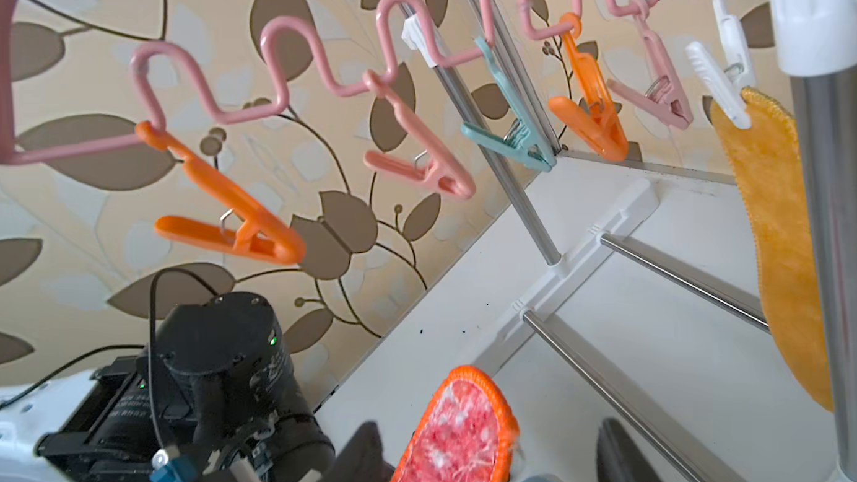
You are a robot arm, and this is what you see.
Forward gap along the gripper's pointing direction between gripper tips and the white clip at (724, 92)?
17.0 centimetres
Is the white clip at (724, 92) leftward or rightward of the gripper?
Right
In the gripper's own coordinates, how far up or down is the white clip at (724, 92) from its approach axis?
Up 4.0 centimetres
